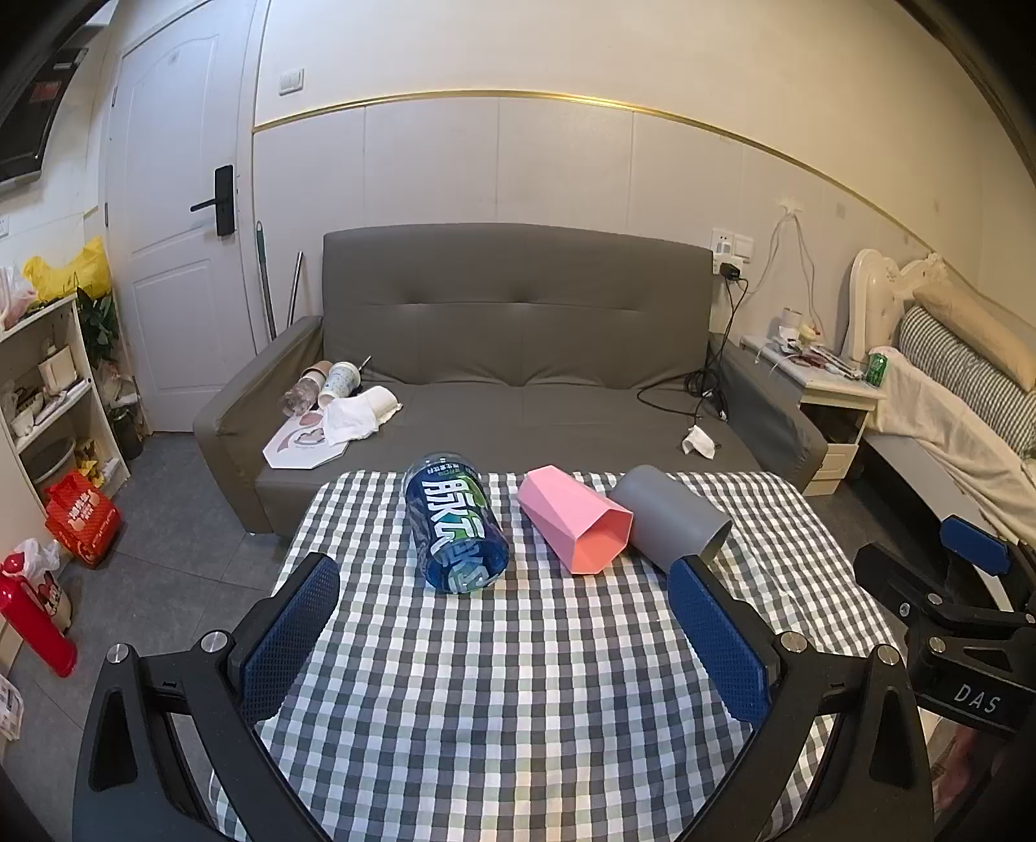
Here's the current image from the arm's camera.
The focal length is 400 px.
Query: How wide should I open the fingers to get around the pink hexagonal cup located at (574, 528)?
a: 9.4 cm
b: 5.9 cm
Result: b: 5.9 cm
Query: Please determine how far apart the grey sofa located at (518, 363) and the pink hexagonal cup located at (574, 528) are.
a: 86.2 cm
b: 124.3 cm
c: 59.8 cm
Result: a: 86.2 cm
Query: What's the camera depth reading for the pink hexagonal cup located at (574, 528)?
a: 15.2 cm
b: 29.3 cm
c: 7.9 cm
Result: b: 29.3 cm
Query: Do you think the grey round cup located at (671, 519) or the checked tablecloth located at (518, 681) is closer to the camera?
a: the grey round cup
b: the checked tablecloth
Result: b: the checked tablecloth
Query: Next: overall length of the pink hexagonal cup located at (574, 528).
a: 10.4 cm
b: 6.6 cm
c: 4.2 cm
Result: a: 10.4 cm
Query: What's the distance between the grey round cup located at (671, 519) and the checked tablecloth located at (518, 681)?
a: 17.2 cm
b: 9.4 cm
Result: a: 17.2 cm
